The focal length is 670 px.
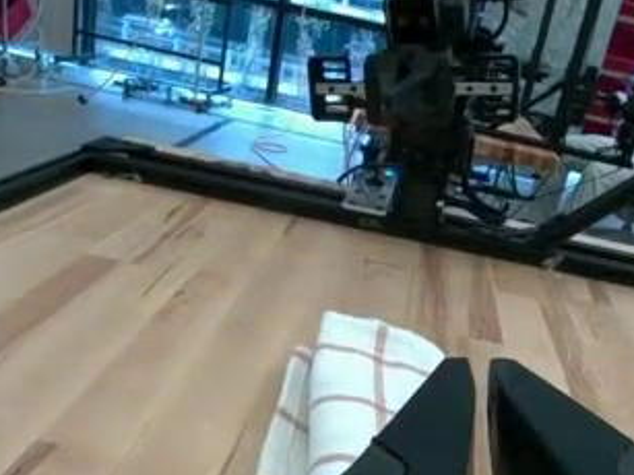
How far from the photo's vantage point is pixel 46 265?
0.570 meters

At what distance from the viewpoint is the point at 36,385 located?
1.349 feet

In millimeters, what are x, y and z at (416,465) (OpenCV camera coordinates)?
(10, 23, 67)

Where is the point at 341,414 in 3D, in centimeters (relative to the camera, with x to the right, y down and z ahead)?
(1.4, 9.7, 36.3)

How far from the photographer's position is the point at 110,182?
0.795 metres

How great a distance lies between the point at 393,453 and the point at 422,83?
53.7cm

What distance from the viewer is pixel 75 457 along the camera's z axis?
356mm

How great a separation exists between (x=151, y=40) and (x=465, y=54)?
13.512 feet

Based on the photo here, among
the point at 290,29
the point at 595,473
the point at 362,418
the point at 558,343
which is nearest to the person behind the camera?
the point at 595,473

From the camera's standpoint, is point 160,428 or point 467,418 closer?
point 467,418

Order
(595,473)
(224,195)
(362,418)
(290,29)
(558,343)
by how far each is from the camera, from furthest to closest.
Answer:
(290,29) > (224,195) > (558,343) > (362,418) > (595,473)

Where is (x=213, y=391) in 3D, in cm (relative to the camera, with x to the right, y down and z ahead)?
(-6.3, 9.7, 42.8)

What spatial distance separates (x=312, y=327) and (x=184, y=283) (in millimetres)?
117

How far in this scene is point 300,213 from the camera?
0.789m

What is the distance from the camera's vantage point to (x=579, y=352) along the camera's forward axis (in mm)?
555

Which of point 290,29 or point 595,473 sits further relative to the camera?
point 290,29

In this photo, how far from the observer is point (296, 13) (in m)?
4.152

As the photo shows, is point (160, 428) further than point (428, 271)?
No

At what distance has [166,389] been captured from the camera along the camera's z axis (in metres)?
0.424

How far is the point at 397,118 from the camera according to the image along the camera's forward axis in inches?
23.05

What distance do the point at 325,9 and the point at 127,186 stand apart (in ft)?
11.705

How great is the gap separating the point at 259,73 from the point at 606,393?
13.215 ft

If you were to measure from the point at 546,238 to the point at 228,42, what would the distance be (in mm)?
3819
